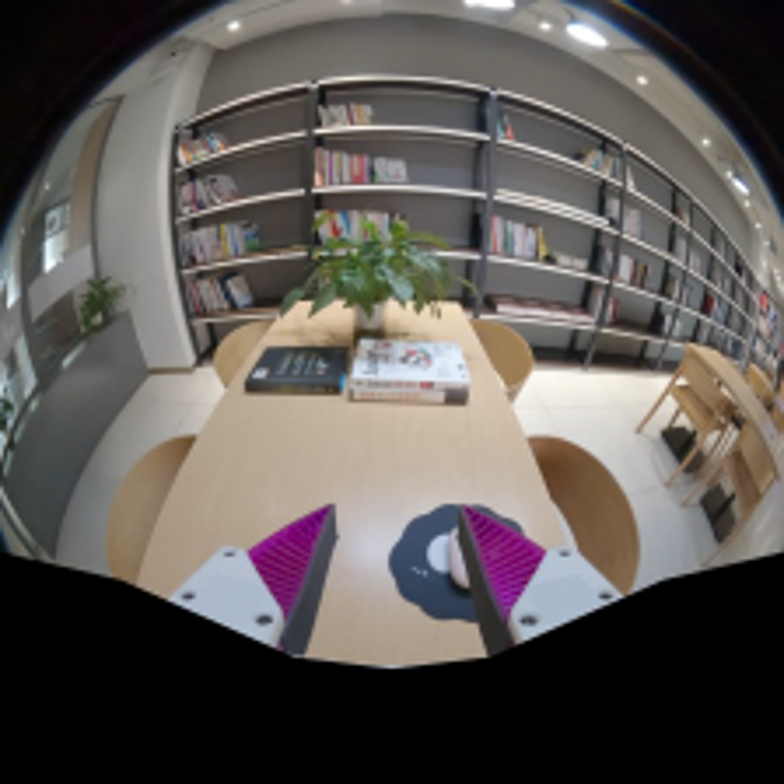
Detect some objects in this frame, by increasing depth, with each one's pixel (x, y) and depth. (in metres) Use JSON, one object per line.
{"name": "dark gray mouse pad", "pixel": [418, 565], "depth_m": 0.384}
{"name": "wooden chair", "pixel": [596, 509], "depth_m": 0.521}
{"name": "wooden desk", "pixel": [260, 463], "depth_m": 0.527}
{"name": "green potted plant", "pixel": [365, 274], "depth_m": 0.694}
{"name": "white book", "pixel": [386, 365], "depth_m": 0.715}
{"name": "black book", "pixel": [278, 369], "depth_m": 0.733}
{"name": "wooden chair", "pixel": [232, 351], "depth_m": 0.991}
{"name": "wooden chair", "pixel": [512, 358], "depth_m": 1.034}
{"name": "white book", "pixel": [397, 169], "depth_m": 1.626}
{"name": "white book", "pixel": [239, 288], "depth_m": 2.052}

